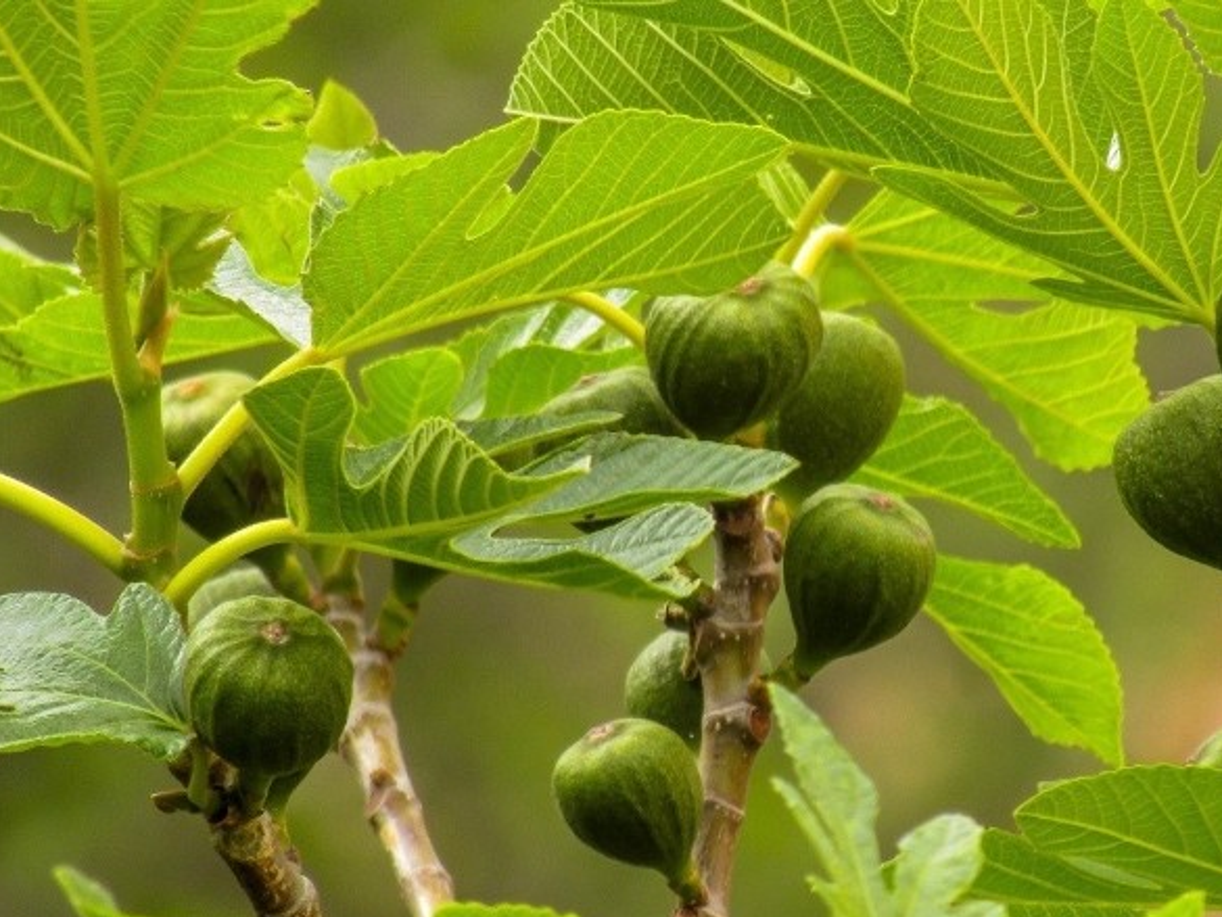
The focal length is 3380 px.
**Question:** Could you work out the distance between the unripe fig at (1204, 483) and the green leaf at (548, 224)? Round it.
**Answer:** 6 inches

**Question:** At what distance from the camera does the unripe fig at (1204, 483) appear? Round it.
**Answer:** 28 inches

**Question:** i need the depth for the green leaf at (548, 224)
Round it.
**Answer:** 27 inches

